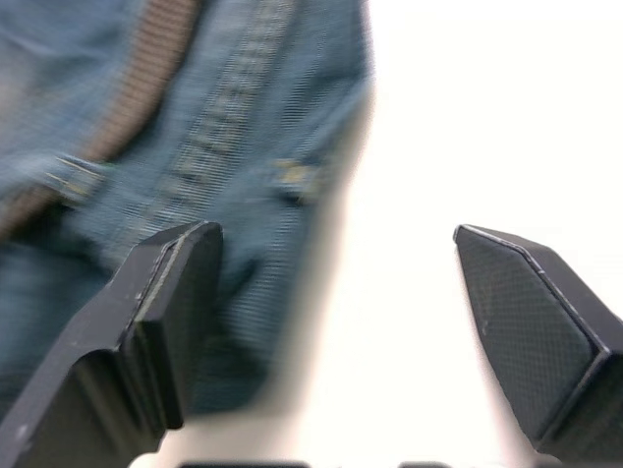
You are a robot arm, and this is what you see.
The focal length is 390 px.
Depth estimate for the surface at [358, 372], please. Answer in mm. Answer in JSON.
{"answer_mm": 97}
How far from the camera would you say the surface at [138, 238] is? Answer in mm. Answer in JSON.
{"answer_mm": 100}
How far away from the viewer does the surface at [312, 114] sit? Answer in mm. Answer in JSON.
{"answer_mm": 116}
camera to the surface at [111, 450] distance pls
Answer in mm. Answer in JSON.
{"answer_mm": 60}
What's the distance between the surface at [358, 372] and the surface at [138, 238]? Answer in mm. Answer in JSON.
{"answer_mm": 66}
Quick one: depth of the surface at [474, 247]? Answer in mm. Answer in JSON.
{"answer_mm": 88}
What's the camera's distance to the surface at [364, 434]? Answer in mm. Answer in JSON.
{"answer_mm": 92}
